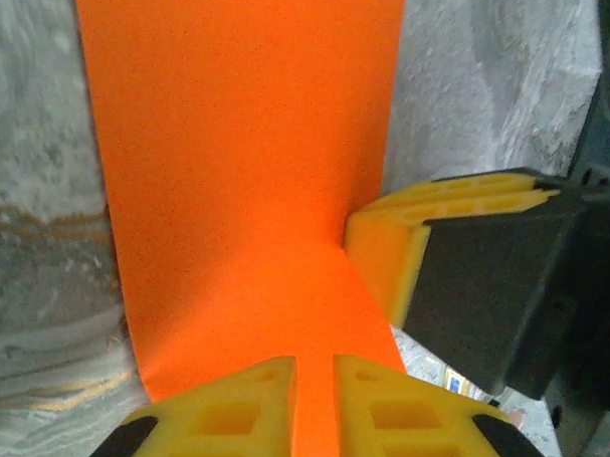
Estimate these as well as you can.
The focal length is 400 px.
Operator: How much deeper does the spot at pixel (x=360, y=131) sit in the image than the spot at pixel (x=237, y=132)? A rough figure will do.
Robot: roughly 3 cm
Operator: How much deeper does the spot at pixel (x=358, y=291) sit in the image than the spot at pixel (x=32, y=38)? A rough figure will do.
Robot: roughly 10 cm
Operator: How much deeper does the spot at pixel (x=330, y=383) sit in the image than the spot at pixel (x=496, y=305)? A rough figure will do.
Robot: roughly 6 cm
Operator: Taking 8 cm as the threshold, is the spot at pixel (x=320, y=453) beyond it from the camera?
Robot: yes
Operator: What's the distance between the spot at pixel (x=358, y=291) and the spot at pixel (x=320, y=453)? A rough figure will do.
Robot: roughly 8 cm
Operator: I'm wondering how far the spot at pixel (x=237, y=132) is from the spot at pixel (x=496, y=305). A rough figure will do.
Robot: roughly 8 cm
